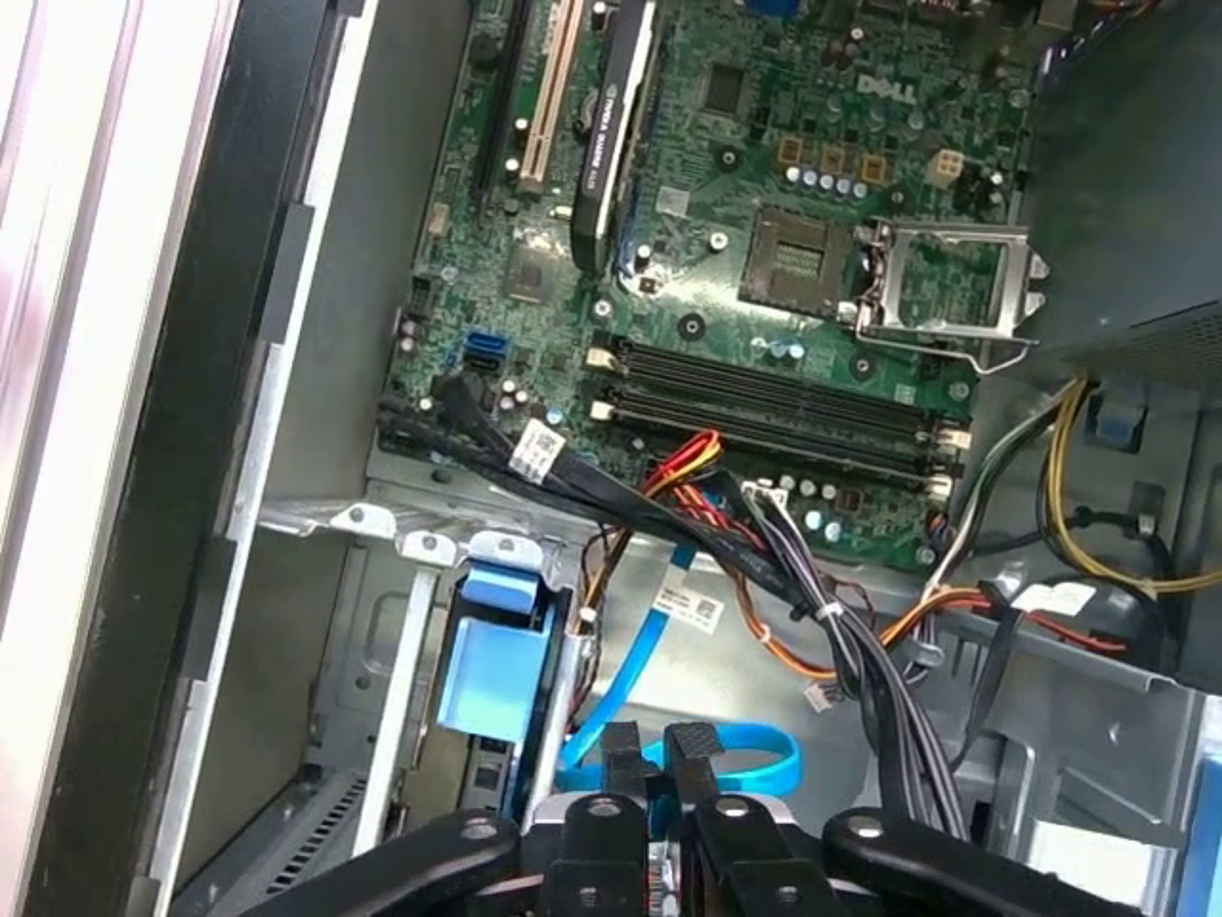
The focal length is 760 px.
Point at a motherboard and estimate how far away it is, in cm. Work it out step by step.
Location: (684, 190)
Edges: (440, 158), (1029, 308)
Size in pixels = √((1029 − 440)² + (308 − 158)²) = 608 px
Actual size ≈ 24.9 cm
Depth = focal length × actual size ÷ size in pixels = 760 × 24.9 ÷ 608 = 31.1 cm
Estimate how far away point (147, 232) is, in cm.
33.5
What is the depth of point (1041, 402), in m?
0.329
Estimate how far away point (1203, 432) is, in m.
0.331
